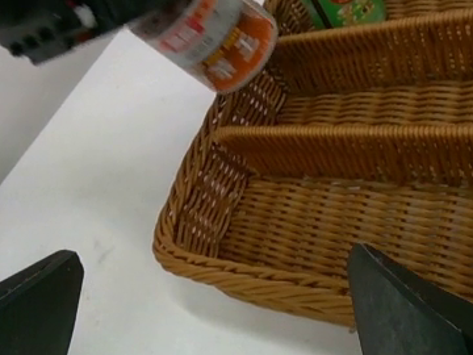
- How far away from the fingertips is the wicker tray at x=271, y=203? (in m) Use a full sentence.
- From the fingertips, the distance to the wicker tray at x=271, y=203 comes to 0.228 m.
